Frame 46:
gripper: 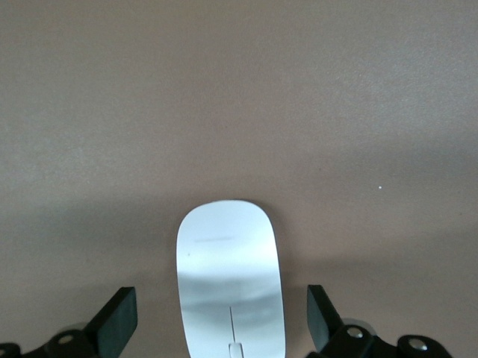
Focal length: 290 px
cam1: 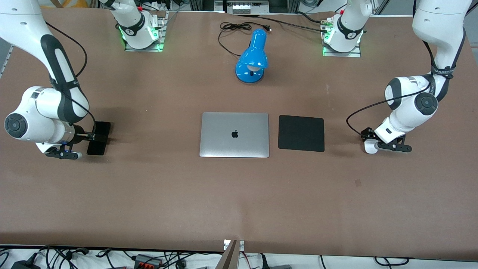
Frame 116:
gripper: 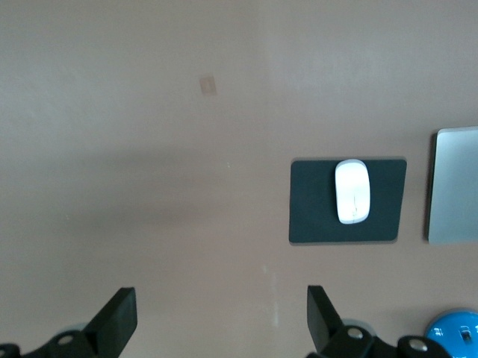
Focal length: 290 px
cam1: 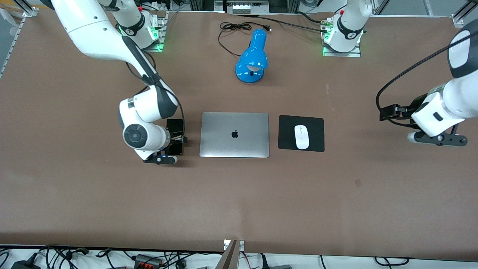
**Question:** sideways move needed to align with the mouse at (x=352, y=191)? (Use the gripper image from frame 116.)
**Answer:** right: 20.3 cm

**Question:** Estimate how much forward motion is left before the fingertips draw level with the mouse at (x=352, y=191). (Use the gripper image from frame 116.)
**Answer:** 34.0 cm

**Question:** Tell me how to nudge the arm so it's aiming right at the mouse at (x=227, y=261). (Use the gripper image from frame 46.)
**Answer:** right: 0.2 cm / up: 1.7 cm

